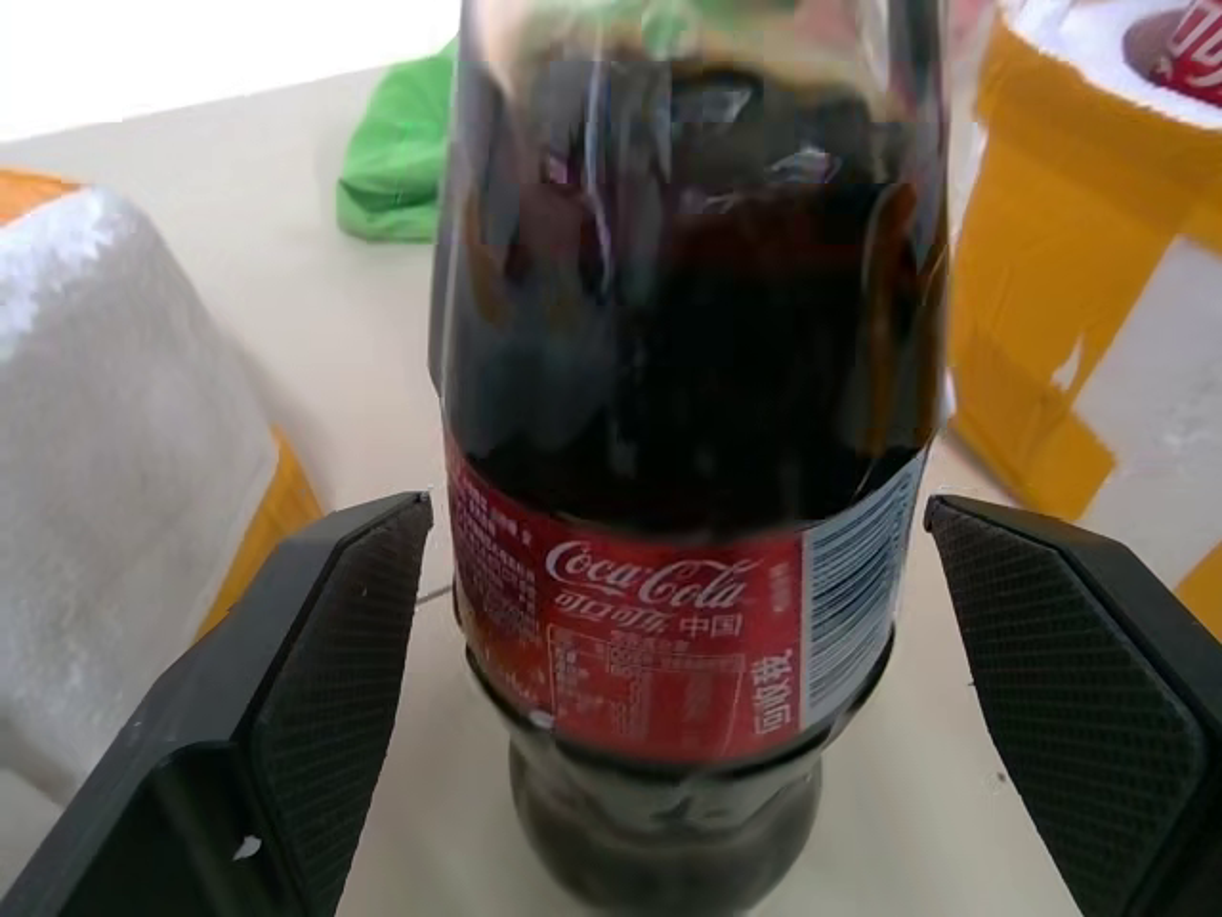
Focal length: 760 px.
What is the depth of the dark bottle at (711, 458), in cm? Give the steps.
Physical size ≈ 4.1 cm
Edges: (447, 458), (923, 458)
Apparent size = 923 - 447 = 476 px
Distance = focal length × physical size / apparent size = 760 × 4.1 / 476 = 6.5 cm
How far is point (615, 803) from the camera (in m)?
0.088
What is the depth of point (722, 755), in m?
0.075
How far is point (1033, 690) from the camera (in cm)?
7.7
